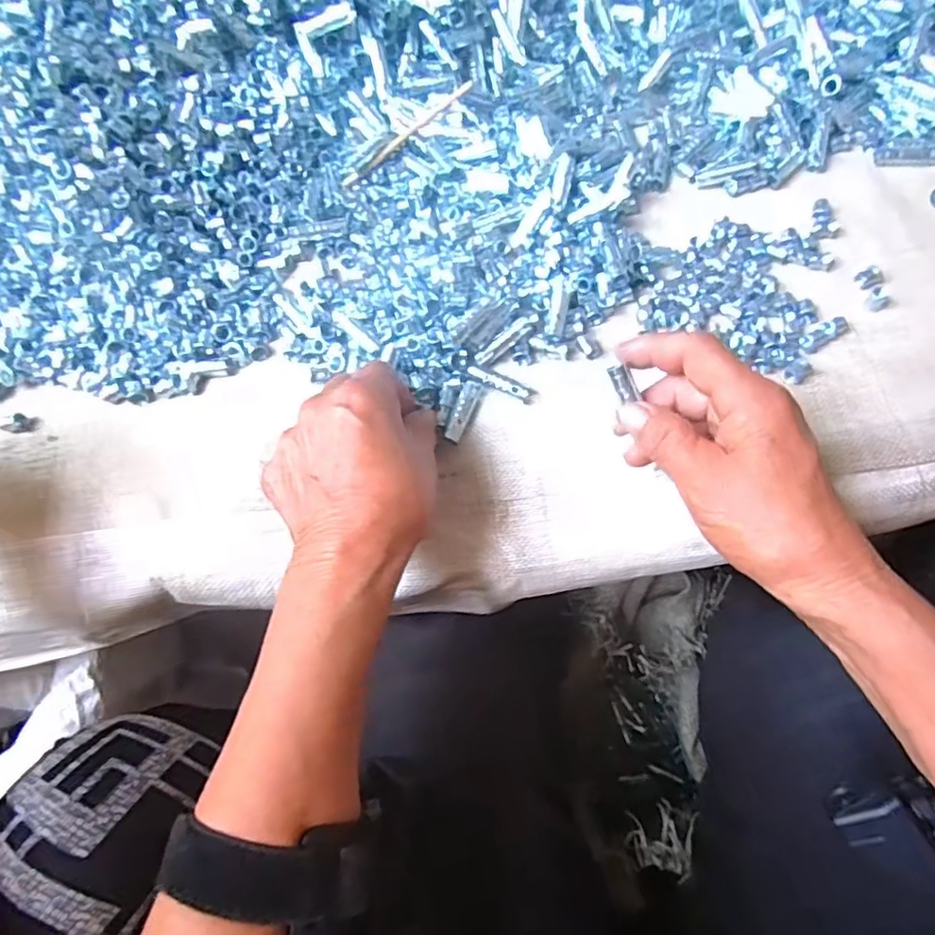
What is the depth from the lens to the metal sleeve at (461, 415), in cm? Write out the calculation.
Edges: (476, 381), (451, 442)
True span across the line of sight ≈ 3.9 cm
Apparent span = √((476 − 451)² + (442 − 381)²) = 66 px
Focal length ≈ 600 px
Distance = focal length × true span / apparent span = 600 × 3.9 / 66 = 35.5 cm
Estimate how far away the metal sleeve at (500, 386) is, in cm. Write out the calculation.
Edges: (467, 367), (533, 397)
True span across the line of sight ≈ 4.4 cm
Apparent span = √((533 − 467)² + (397 − 367)²) = 72 px
Distance = focal length × true span / apparent span = 600 × 4.4 / 72 = 36.7 cm
